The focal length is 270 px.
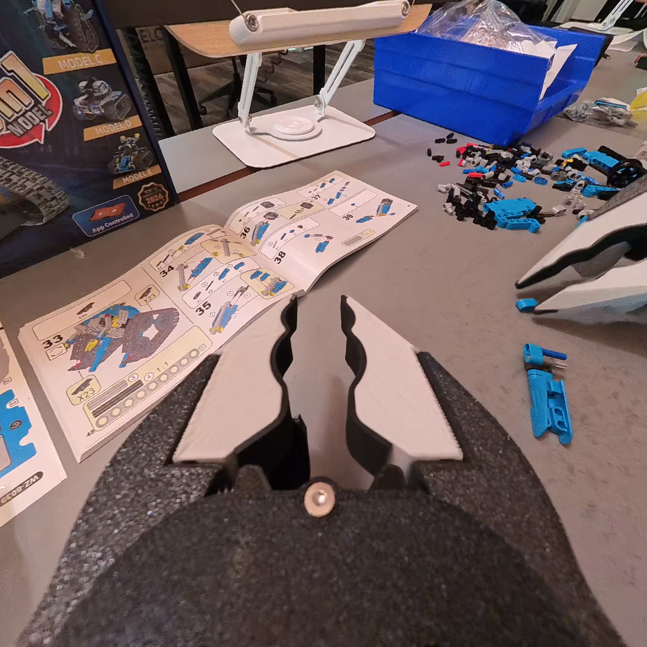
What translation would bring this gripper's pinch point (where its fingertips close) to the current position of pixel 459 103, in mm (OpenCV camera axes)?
(210, -325, 266)

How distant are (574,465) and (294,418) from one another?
0.17m

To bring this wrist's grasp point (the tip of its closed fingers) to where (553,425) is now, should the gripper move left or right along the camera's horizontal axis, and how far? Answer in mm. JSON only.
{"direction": "right", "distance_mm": 144}

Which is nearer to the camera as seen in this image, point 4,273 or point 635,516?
point 635,516

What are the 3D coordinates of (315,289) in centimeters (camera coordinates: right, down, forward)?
(-0.7, -3.0, 24.3)

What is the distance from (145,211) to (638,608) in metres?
0.46

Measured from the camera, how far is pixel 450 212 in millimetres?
309

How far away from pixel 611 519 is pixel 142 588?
0.730 feet

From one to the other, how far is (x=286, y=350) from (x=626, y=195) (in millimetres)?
276

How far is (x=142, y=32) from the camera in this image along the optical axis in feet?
7.59

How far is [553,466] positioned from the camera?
162 mm

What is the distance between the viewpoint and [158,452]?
0.06 meters

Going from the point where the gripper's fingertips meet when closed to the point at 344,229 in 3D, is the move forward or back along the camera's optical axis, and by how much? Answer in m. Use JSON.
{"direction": "forward", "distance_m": 0.130}

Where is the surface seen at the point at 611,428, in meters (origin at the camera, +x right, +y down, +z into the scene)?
(0.186, 0.068, 0.176)

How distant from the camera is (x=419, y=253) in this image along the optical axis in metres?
0.27

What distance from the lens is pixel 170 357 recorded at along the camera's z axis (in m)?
0.20

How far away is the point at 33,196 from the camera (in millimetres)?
223

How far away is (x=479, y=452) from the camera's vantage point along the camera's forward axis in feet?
0.21

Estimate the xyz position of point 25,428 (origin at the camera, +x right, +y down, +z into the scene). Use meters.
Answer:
(-0.186, 0.065, 0.169)

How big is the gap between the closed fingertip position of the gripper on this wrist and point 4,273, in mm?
298

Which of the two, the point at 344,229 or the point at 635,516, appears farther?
the point at 344,229

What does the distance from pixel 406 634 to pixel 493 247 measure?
317 millimetres

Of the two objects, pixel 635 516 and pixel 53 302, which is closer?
pixel 635 516

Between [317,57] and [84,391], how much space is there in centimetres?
252.9

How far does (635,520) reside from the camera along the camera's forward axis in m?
0.15

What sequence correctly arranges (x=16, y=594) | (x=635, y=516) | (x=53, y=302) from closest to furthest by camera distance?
(x=16, y=594) → (x=635, y=516) → (x=53, y=302)

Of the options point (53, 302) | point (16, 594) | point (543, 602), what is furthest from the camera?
point (53, 302)
